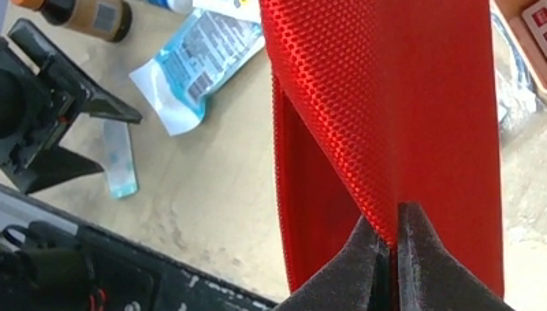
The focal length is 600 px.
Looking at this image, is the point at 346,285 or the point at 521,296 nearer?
the point at 346,285

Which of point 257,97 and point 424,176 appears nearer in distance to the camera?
point 424,176

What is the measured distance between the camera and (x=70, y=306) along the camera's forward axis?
0.58 meters

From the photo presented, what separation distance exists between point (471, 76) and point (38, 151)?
429mm

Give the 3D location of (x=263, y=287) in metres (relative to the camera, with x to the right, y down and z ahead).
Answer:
(-0.006, 0.105, 0.490)

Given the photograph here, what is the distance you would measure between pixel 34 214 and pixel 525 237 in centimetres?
53.0

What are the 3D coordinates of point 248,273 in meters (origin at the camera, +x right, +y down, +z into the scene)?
(-0.018, 0.096, 0.501)

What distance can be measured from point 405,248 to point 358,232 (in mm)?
13

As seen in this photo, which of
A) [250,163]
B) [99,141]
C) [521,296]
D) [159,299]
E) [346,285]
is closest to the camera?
[346,285]

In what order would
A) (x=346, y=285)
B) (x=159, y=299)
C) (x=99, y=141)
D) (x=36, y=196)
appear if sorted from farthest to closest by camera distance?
(x=36, y=196) → (x=99, y=141) → (x=159, y=299) → (x=346, y=285)

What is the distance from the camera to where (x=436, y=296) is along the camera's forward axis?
0.08 meters

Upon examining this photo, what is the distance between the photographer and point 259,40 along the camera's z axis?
19.69 inches

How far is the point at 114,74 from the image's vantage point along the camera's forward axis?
638mm

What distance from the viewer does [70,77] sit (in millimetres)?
517

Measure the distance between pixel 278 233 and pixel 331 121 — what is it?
1.244 feet

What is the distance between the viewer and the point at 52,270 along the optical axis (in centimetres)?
57.4

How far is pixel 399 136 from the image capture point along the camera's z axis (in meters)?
0.13

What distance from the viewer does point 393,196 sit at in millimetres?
120

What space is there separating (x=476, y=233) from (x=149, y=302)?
44.2 centimetres

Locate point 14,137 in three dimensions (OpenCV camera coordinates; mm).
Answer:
(-198, -14, 517)

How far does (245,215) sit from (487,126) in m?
0.36

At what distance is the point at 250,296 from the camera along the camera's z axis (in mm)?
495

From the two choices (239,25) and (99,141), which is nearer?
(239,25)
